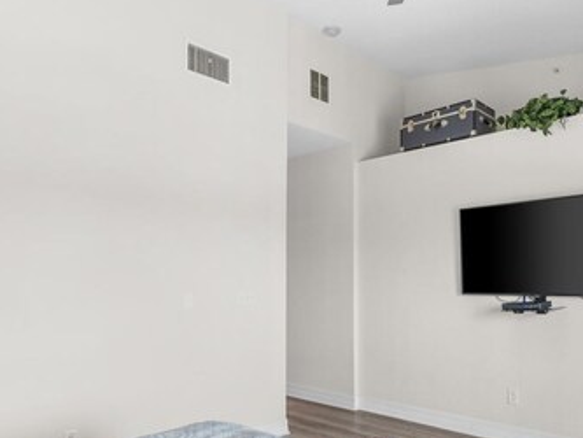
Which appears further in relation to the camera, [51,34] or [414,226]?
[414,226]

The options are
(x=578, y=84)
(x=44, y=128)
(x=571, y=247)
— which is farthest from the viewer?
(x=578, y=84)

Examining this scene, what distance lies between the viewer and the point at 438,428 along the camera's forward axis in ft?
12.5

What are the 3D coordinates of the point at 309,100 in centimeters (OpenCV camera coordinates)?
(16, -94, 425)

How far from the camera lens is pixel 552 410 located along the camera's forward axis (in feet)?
10.7

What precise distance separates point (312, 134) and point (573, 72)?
2.22 m

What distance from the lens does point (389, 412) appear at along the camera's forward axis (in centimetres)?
418

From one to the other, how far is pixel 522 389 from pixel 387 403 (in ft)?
3.93

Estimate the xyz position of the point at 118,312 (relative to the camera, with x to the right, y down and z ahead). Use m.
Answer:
(-0.97, 0.54, 2.92)

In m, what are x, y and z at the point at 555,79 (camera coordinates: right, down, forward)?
(2.24, -1.16, 4.26)

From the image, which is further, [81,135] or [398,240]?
[398,240]

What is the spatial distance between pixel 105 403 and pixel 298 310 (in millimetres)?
2451

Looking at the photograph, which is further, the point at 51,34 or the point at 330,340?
the point at 330,340

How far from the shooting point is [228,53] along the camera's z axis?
365 cm

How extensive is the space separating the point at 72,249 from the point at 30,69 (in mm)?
919

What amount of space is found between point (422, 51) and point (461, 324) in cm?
238

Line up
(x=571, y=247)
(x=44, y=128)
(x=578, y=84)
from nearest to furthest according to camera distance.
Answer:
(x=44, y=128) < (x=571, y=247) < (x=578, y=84)

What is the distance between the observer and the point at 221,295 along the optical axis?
3.43 m

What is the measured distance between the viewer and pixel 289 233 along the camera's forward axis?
16.9 ft

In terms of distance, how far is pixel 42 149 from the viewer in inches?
108

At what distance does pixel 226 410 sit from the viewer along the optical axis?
11.0 feet

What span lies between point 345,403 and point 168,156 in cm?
271

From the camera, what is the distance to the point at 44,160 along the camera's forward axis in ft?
9.02
